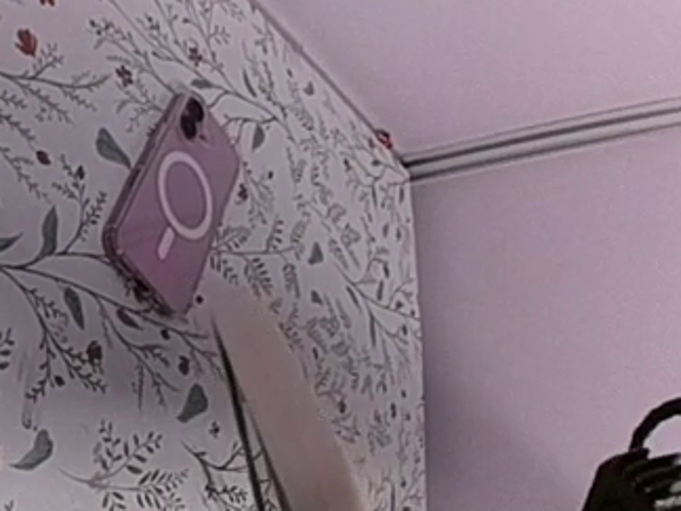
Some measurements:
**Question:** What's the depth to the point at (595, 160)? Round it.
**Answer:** Roughly 34 inches from the viewpoint.

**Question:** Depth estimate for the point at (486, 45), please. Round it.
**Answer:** That's 29 inches.

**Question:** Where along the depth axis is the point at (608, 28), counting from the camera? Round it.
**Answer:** 27 inches or so.

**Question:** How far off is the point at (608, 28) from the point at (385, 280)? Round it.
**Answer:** 14 inches

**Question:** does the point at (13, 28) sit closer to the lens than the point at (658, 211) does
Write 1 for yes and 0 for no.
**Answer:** 1

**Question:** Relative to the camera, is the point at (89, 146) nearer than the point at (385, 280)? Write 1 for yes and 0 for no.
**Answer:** 1

